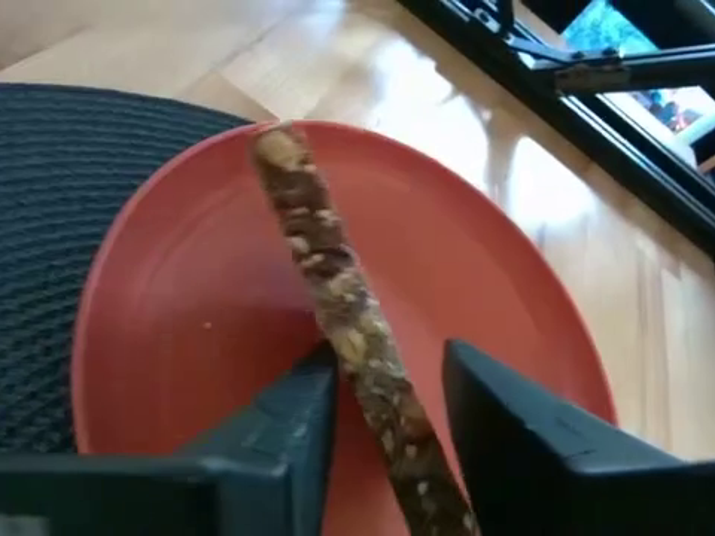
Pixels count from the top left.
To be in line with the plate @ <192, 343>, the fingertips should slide 2.2 inches left.
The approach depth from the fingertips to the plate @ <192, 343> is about 1.2 inches.
